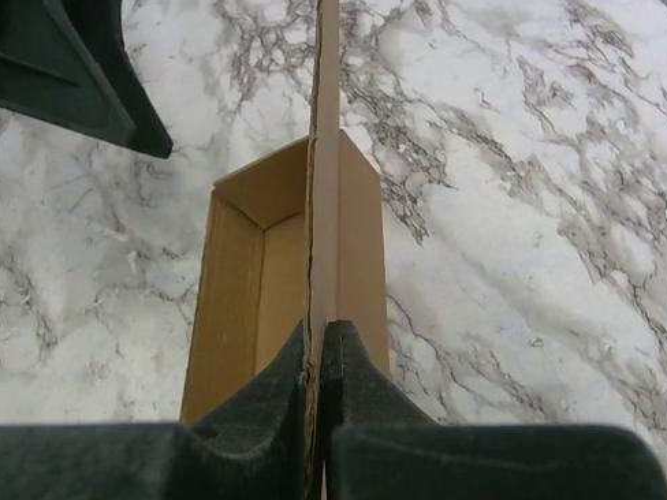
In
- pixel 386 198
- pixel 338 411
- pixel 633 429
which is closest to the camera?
pixel 338 411

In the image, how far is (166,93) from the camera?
48.5 centimetres

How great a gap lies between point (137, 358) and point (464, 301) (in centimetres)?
21.9

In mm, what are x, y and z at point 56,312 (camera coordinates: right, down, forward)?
(-192, 43, 376)

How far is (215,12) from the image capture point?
21.29 inches

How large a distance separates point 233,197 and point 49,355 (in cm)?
16.4

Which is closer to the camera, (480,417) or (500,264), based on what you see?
(480,417)

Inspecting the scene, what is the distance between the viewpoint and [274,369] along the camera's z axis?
10.4 centimetres

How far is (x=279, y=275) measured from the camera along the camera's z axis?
0.340 m

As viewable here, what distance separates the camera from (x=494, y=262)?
0.372m

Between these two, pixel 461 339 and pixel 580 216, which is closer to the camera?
pixel 461 339

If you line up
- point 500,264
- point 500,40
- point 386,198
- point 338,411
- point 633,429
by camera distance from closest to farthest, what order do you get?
point 338,411
point 633,429
point 500,264
point 386,198
point 500,40

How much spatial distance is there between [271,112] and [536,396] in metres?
0.307

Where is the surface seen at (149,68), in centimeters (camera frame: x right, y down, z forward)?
(-17.0, -16.7, 50.4)

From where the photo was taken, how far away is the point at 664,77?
1.495 feet

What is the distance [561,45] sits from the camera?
48.4cm

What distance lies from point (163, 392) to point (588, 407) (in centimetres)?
26.2

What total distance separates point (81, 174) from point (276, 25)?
231 mm

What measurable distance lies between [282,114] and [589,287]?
279 millimetres

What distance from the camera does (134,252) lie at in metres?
0.398

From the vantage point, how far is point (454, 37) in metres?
0.498

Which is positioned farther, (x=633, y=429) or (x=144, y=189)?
(x=144, y=189)

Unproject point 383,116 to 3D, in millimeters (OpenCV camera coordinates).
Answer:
(42, -111, 452)
